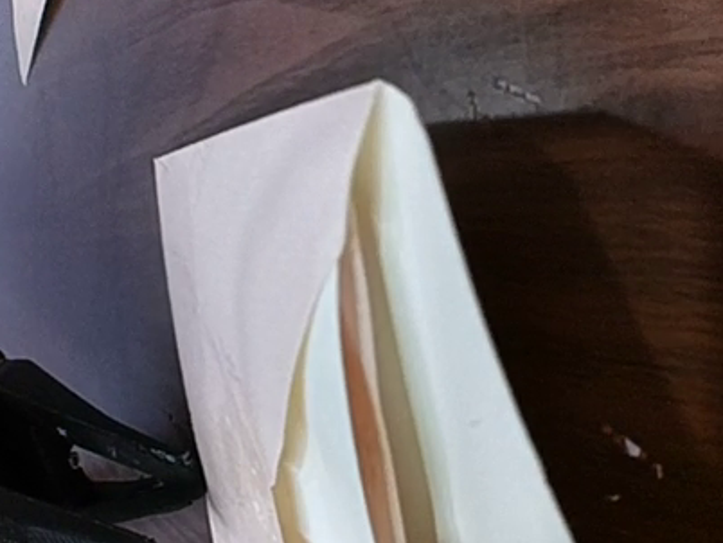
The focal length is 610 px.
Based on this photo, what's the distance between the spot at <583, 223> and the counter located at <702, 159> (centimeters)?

Approx. 1.9cm

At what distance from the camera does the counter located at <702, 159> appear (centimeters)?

Approx. 6.5cm

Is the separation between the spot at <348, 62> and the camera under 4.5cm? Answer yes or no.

No

